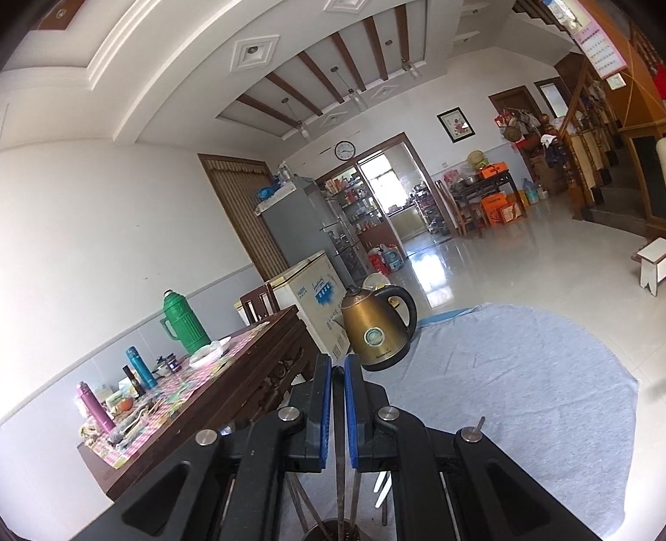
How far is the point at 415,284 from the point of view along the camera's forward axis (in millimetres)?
3090

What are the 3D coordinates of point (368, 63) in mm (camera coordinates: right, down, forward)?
(454, -2747, 2725)

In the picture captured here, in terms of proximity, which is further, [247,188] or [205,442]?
[247,188]

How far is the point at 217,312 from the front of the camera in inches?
79.55

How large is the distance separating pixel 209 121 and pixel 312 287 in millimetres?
2083

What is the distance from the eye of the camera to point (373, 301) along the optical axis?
689 mm

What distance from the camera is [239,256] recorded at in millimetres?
2593

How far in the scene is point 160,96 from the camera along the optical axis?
145.5cm

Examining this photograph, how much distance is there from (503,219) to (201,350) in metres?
4.032

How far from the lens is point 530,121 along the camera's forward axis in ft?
10.682

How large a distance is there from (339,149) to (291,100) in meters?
1.648

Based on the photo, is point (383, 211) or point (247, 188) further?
point (383, 211)

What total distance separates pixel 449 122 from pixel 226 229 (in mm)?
3924

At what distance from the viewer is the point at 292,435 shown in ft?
0.237

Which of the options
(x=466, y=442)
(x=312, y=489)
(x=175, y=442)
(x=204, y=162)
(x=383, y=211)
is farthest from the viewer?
(x=383, y=211)

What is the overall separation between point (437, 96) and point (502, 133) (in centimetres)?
129.5

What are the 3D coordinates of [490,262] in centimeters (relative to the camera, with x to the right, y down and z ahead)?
(165.4, -11.2, 246.8)

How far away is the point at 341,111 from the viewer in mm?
3789

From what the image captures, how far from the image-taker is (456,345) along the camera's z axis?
59.1 centimetres

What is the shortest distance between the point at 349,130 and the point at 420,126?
4.054 feet

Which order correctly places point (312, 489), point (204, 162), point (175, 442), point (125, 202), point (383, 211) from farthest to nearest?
point (383, 211)
point (204, 162)
point (125, 202)
point (175, 442)
point (312, 489)

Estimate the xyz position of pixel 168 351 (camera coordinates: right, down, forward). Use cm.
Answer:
(-108.3, 51.1, 145.4)

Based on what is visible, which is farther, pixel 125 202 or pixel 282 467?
pixel 125 202
